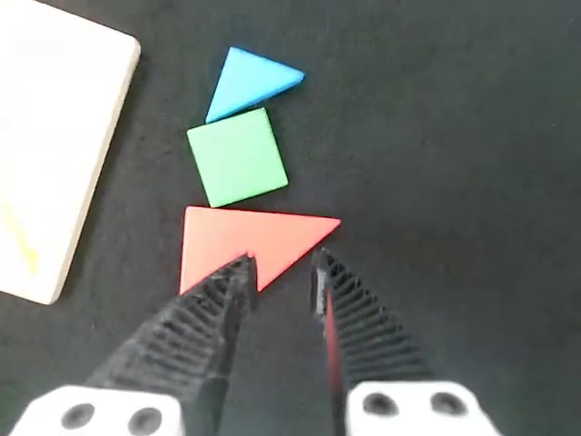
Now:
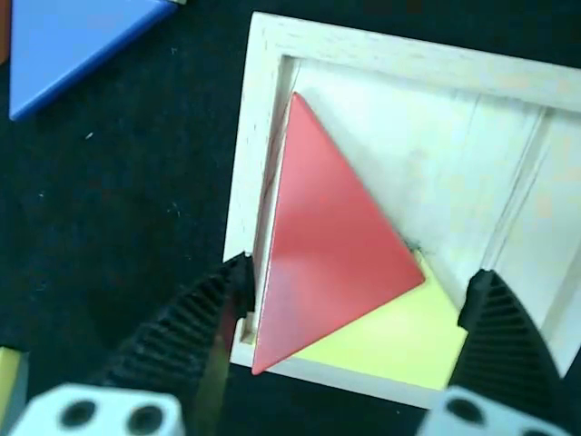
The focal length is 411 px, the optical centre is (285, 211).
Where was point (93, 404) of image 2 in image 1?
on the gripper
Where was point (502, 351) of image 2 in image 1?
on the gripper
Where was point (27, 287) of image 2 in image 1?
out of view
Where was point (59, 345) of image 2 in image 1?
out of view
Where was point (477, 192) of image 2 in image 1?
[15, 90]
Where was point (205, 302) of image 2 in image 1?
on the gripper
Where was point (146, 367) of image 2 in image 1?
on the gripper
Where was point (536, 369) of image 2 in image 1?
on the gripper
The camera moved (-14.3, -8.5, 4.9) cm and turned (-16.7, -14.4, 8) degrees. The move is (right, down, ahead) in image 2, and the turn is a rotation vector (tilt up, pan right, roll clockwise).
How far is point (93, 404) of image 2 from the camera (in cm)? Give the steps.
In image 1: it moves with the camera, so can't triangulate
Depth ≈ 7.5 cm
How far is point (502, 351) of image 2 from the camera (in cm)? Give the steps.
In image 1: it moves with the camera, so can't triangulate
Depth ≈ 9.2 cm
